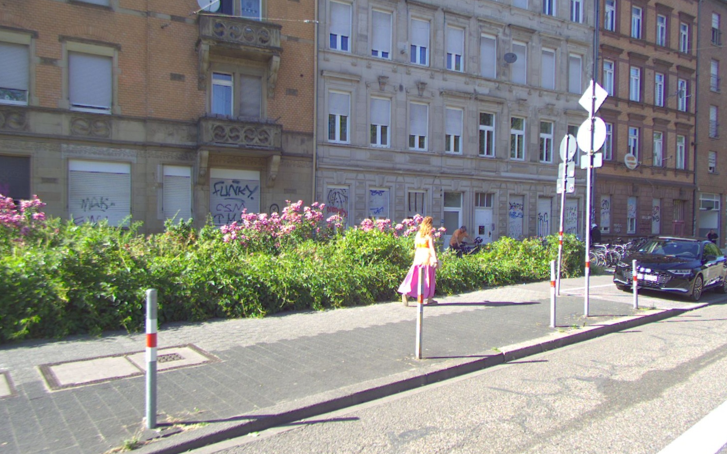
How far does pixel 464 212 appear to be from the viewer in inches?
876

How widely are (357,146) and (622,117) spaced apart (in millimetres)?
15671

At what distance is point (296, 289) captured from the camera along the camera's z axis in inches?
342

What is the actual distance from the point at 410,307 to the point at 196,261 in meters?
3.78

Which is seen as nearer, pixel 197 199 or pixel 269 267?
pixel 269 267

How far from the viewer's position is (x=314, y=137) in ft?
61.3

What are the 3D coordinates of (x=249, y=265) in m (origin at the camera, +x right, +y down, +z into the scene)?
(-2.14, 0.69, 9.09)

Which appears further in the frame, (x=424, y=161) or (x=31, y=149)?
(x=424, y=161)

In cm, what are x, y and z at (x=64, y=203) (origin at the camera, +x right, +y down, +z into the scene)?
(-948, -72, 1536)

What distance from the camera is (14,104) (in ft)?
49.0

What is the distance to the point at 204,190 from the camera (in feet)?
56.1

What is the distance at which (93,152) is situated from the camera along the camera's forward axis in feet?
51.5

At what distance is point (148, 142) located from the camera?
53.2 feet

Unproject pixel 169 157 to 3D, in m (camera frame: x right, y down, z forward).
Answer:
(-6.61, -2.27, 16.56)

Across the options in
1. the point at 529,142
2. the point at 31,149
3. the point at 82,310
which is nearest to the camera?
the point at 82,310

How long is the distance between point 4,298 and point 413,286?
632 centimetres

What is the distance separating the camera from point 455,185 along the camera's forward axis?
2170 centimetres

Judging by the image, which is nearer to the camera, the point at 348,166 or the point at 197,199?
the point at 197,199

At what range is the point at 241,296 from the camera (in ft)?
25.6

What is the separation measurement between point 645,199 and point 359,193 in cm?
1738

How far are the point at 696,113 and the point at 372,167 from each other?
22.0 metres

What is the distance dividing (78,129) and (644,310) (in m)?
16.3

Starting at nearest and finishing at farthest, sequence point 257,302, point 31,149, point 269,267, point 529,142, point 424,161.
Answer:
point 257,302, point 269,267, point 31,149, point 424,161, point 529,142
